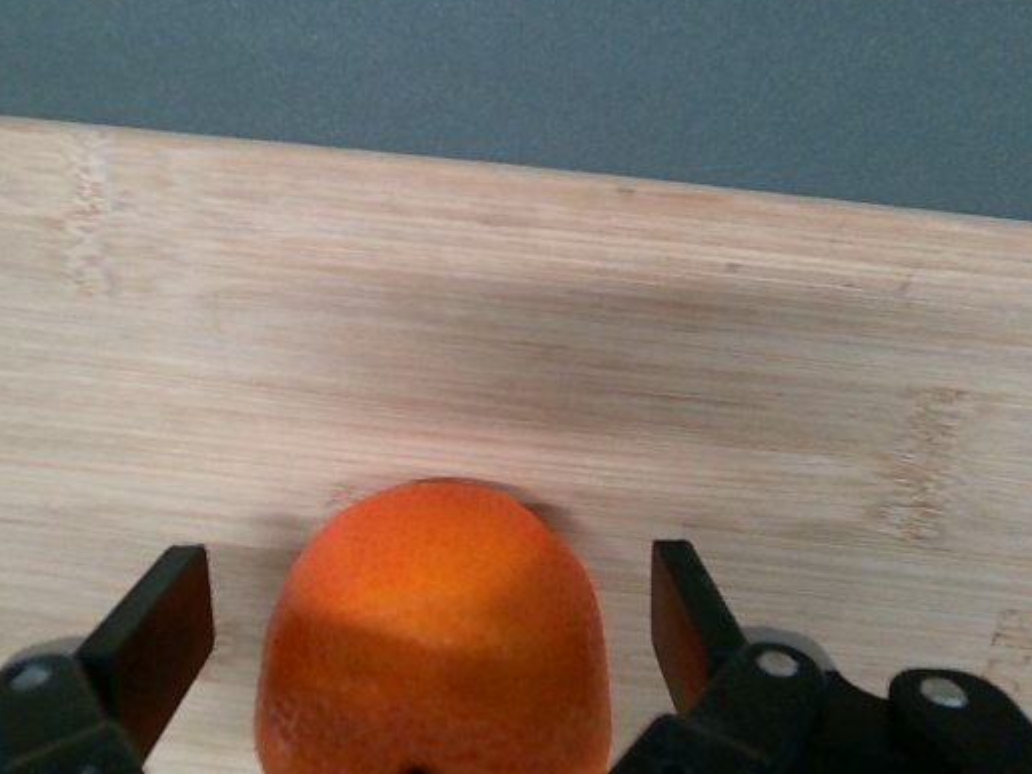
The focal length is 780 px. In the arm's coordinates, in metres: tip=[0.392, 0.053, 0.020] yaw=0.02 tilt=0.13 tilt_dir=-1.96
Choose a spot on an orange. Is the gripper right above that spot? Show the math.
Orange: at (433, 644)
Where the gripper would land: (434, 595)
Gap right in the picture ≈ 0.004 m
Gap up in the picture ≈ 0.012 m (measured in the arm's xy plane; from this camera angle, the point appears below the landing spot)
Picture right, in the arm's axes = (cos(yaw), sin(yaw)) = (cos(0.02), sin(0.02)) = (1.000, 0.020)
Picture up, in the arm's axes = (-sin(yaw), cos(yaw)) = (-0.020, 1.000)
Move = gap right · picture right + gap up · picture up = 0.004 · (1.000, 0.020) + 0.012 · (-0.020, 1.000) = (0.004, 0.012) m
New position = tip + move = (0.392, 0.053) + (0.004, 0.012) = (0.396, 0.065) m
Length of the move = √(0.004² + 0.012²) = 0.013 m
Lined up (within 0.02 m)? 0.013 < 0.02, so yes
